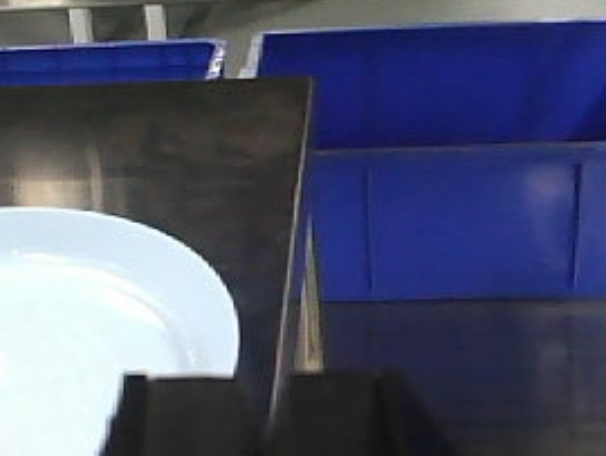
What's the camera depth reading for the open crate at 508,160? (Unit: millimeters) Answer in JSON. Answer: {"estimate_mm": 1051}
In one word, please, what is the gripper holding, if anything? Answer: Nothing
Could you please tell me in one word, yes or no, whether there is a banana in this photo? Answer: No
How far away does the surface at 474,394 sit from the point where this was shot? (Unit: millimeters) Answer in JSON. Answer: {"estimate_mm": 1027}
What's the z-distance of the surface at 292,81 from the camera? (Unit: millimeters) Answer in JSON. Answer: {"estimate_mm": 558}
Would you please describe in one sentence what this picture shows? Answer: A white plate rests on a dark, shiny surface beside blue bins, with the dark jaws of a gripper visible at the bottom edge.
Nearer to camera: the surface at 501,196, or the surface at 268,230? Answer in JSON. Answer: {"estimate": "surface at 268,230"}
